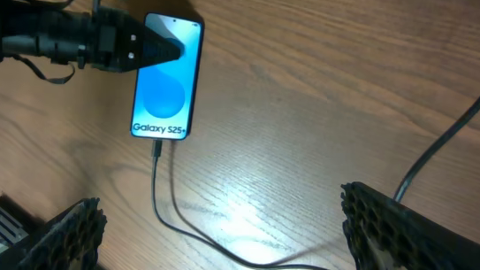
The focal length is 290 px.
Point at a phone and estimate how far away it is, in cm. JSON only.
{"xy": [165, 85], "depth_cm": 36.9}
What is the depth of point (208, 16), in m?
0.376
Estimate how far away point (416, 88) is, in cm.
28.4
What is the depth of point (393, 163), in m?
0.294
